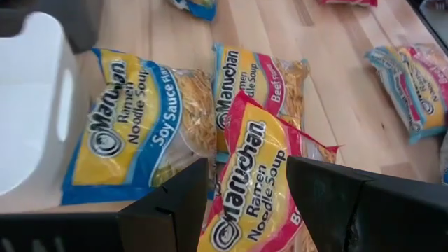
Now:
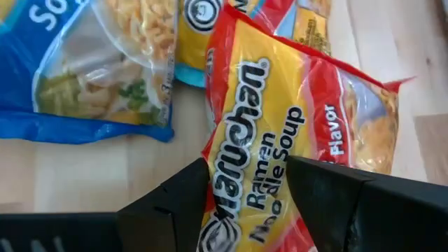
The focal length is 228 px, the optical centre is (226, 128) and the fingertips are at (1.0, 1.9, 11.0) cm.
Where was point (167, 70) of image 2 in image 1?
[214, 156]
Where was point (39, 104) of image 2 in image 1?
[152, 182]
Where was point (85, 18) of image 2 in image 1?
[176, 137]
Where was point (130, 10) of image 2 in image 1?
[195, 129]
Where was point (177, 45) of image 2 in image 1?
[217, 140]
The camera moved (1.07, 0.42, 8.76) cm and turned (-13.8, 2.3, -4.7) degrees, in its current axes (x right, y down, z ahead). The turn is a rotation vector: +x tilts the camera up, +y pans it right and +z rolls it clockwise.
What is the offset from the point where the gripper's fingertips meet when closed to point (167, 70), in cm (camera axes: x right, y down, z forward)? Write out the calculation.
Match in image 1: (214, 156)
Lens distortion: small
With the camera's turn undone = (214, 156) rotated by (13.8, -2.3, 4.7) degrees = (205, 99)
Parallax in x = 205 - 167 = 38 px
Pixels from centre = 205 - 226 = -21 px
Depth = (focal length * move right - pixels from centre * move ahead) / parallax = (228 * 1.07 - (-21) * 8.76) / 38 = (243.96 - (-183.96)) / 38 = 427.92 / 38 = 11.3 cm
Right of the camera = (x - centre x) * depth / focal length = (167 - 226) * 11.3 / 228 = -2.9 cm
Down from the camera = (y - centre y) * depth / focal length = (70 - 128) * 11.3 / 228 = -2.9 cm
Offset = (right, down, depth) - fingertips = (-2.9, -2.9, 11.3) - (1.0, 1.9, 11.0) = (-3.9, -4.8, 0.3) cm
Between the fingers? no
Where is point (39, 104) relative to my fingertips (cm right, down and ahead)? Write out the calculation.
Match in image 1: (152, 182)
Lens distortion: small
With the camera's turn undone = (152, 182) rotated by (13.8, -2.3, 4.7) degrees = (142, 120)
Parallax in x = 142 - 39 = 103 px
Pixels from centre = 142 - 226 = -84 px
Depth = (focal length * move right - pixels from centre * move ahead) / parallax = (228 * 1.07 - (-84) * 8.76) / 103 = (243.96 - (-735.84)) / 103 = 979.8 / 103 = 9.5 cm
Right of the camera = (x - centre x) * depth / focal length = (39 - 226) * 9.5 / 228 = -7.8 cm
Down from the camera = (y - centre y) * depth / focal length = (104 - 128) * 9.5 / 228 = -1.0 cm
Offset = (right, down, depth) - fingertips = (-7.8, -1.0, 9.5) - (1.0, 1.9, 11.0) = (-8.8, -2.9, -1.5) cm
Between the fingers? no
